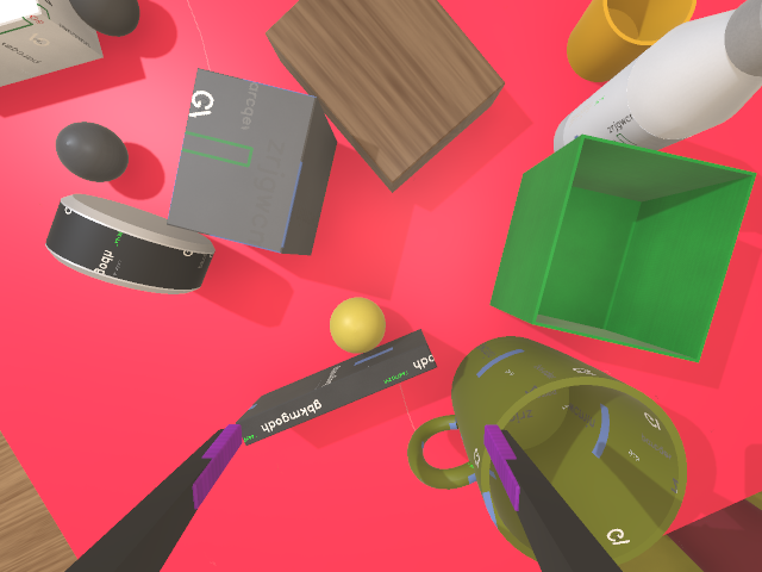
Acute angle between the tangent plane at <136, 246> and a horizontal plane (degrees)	34 deg
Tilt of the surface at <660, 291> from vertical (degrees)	0 deg
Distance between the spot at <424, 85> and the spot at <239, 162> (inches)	4.9 inches
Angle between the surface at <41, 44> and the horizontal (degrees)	90 deg
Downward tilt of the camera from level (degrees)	86 deg
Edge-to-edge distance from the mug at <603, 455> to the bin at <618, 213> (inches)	0.6 inches
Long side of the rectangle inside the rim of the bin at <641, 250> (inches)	3.8 inches
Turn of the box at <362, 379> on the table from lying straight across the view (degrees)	23 deg
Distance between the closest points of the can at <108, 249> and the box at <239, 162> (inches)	0.3 inches
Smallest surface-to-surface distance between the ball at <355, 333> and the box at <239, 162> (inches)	1.7 inches
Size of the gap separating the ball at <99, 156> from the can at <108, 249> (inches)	0.8 inches
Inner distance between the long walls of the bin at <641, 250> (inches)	3.4 inches
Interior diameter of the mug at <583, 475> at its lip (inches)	3.5 inches
